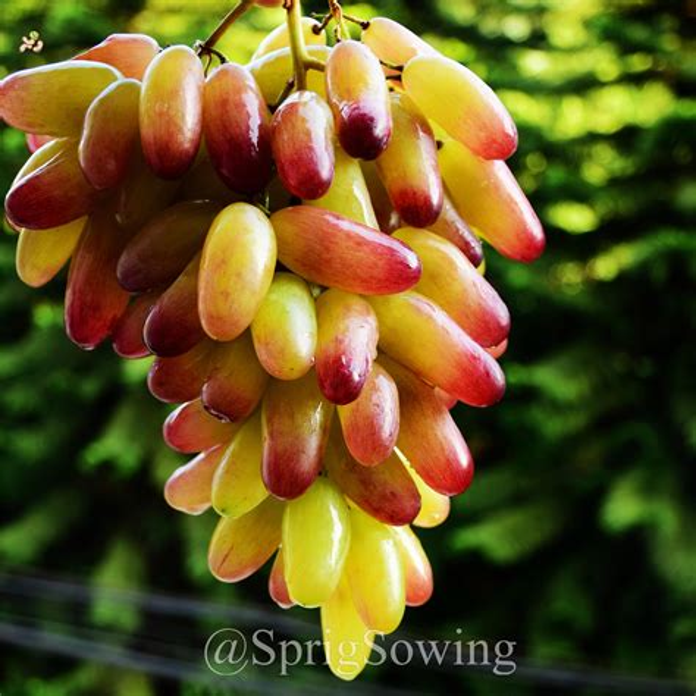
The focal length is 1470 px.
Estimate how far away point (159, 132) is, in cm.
36.2
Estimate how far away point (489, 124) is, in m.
0.383
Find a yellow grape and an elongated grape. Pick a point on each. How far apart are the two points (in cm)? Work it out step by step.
Yellow grape: pixel (235, 270), depth ≈ 36.0 cm
Elongated grape: pixel (342, 253), depth ≈ 36.6 cm
Difference across the image ≈ 2.7 cm
Depth difference = 36.6 - 36.0 = 0.6 cm
Straight-line distance = √(difference across the image² + depth difference²) = √(2.7² + 0.6²) = 2.8 cm
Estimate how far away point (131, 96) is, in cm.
38.3
